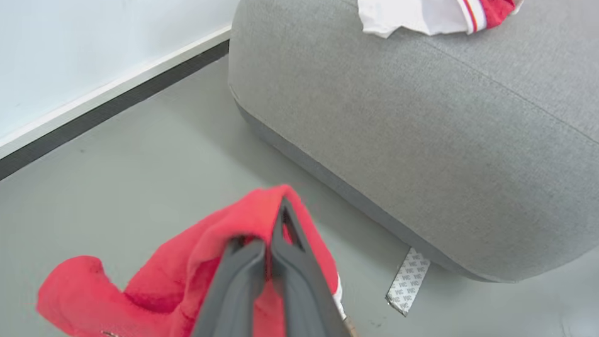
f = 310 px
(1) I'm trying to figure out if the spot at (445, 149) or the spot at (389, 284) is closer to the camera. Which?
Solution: The spot at (445, 149).
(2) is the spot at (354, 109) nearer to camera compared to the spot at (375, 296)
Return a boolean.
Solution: True
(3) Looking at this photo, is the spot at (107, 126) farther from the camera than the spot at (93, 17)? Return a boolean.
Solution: True
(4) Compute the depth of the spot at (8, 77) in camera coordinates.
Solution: Approx. 391 mm.
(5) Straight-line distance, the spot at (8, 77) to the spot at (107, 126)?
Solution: Approx. 203 mm.
